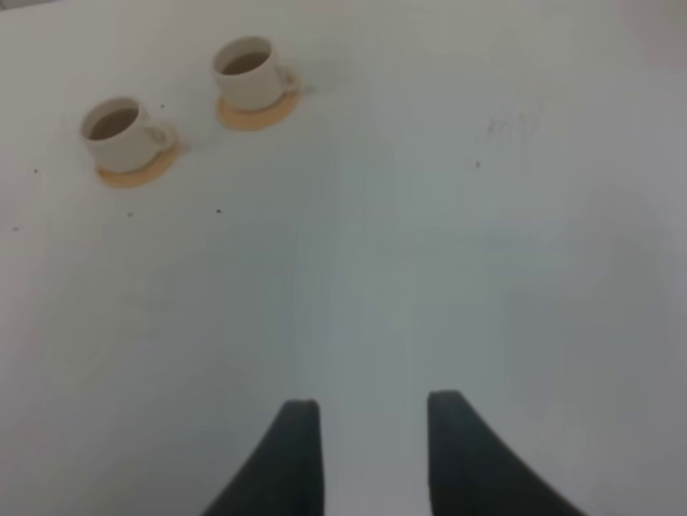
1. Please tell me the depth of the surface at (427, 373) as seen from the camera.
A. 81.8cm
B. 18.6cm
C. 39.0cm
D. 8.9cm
C
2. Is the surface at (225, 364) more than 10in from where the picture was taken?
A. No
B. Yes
B
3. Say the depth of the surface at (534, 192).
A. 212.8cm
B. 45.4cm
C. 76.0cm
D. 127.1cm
B
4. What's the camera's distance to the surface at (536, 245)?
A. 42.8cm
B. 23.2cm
A
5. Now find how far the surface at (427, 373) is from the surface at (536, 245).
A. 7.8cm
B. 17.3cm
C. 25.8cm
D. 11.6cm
D
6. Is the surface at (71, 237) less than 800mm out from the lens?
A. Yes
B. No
A
